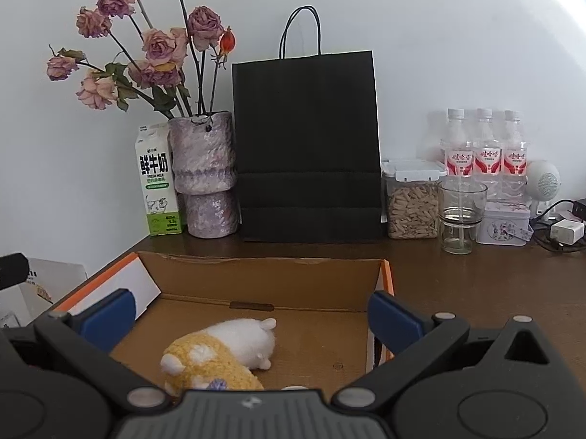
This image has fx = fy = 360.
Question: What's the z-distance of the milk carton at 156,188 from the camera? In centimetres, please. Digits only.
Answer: 72.4

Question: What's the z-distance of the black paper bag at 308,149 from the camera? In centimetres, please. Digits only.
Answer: 60.1

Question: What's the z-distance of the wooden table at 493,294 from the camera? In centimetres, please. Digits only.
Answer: 38.7

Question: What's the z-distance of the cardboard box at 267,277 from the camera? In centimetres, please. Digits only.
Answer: 42.9

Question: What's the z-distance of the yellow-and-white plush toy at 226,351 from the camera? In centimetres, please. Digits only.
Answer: 28.7

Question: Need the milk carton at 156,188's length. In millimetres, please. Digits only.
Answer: 231

